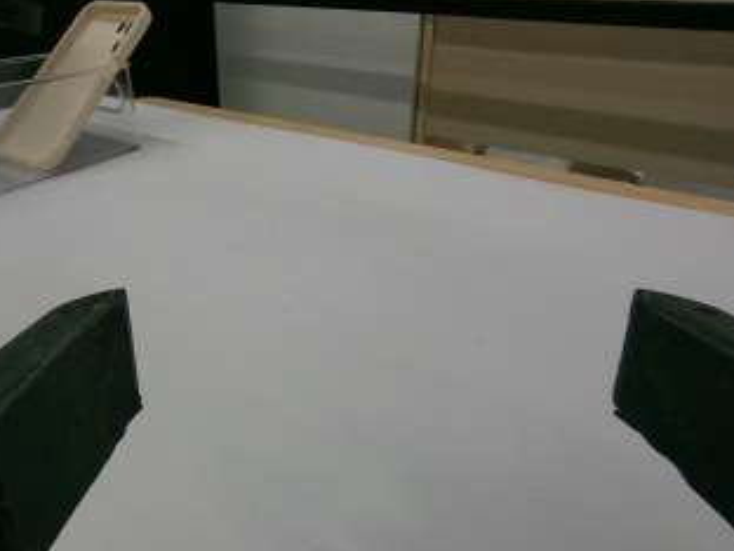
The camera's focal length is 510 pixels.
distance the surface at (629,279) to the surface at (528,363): 10.3 cm
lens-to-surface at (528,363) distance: 22.3 cm
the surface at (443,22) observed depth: 139.1 cm
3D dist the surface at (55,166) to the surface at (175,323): 24.1 cm
